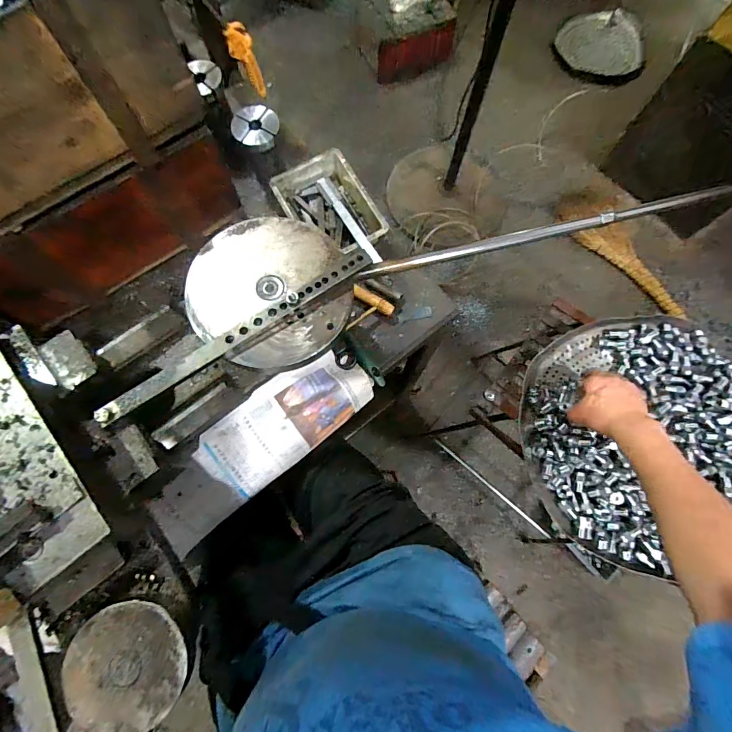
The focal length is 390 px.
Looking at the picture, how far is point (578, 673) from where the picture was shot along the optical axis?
1.098 meters

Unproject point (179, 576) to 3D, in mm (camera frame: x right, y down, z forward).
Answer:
(-178, 201, 370)

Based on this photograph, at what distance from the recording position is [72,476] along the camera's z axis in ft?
1.100

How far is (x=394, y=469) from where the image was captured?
1.229 metres

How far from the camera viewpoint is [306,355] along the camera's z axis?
0.434 m

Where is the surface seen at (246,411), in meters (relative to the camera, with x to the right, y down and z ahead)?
(-0.158, 0.061, 0.514)

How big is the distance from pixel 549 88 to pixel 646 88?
16.90 inches

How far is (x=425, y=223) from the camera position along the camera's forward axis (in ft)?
4.721

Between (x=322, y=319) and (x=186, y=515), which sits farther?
(x=186, y=515)

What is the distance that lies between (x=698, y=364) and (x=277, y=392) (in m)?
0.650

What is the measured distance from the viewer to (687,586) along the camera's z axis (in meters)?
0.323

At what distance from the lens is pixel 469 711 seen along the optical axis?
0.231 metres

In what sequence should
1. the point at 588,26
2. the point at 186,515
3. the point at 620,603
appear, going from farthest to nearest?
the point at 588,26, the point at 620,603, the point at 186,515

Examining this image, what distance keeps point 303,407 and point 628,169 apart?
1.703m

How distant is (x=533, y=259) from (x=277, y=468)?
116.1cm

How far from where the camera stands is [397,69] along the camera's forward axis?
1.661 metres

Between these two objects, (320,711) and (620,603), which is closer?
(320,711)

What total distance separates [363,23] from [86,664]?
2018 millimetres

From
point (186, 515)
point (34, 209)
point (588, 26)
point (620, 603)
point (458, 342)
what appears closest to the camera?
point (34, 209)

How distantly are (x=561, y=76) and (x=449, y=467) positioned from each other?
201.6 centimetres

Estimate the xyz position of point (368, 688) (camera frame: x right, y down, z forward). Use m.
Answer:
(0.002, 0.230, 0.276)

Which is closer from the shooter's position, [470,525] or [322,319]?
[322,319]

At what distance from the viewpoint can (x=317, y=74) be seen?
1.458 metres
